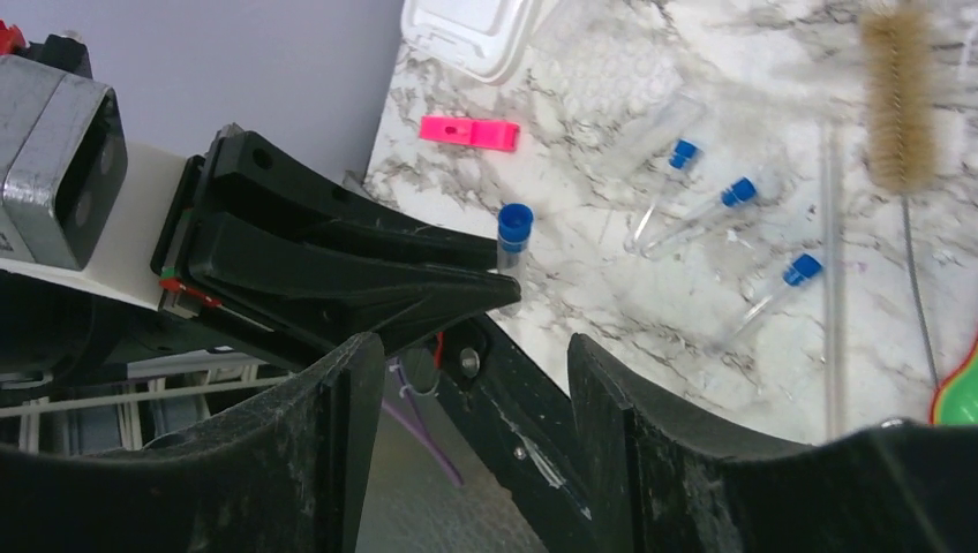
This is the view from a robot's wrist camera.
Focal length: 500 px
(1) If the camera faces along -z, as in OpenGL, which would have the smaller z coordinate, the blue cap at (806,267) or the white lid at (466,31)?
A. the white lid
B. the blue cap
Solution: A.
(2) Should I tell a person facing the camera to turn to their right from the white lid at (466,31) to find the blue cap at (806,267)?
A. yes
B. no
Solution: B.
(3) To spot the blue cap at (806,267) near the end of an edge-to-edge sweep of the photo, should the sweep begin at the right or left edge?
A. left
B. right
Solution: A.
(4) Suppose a leash fixed at the camera lets a toy go as far as the blue cap at (806,267) at most. Could the toy get to the white lid at (466,31)?
A. yes
B. no
Solution: B.
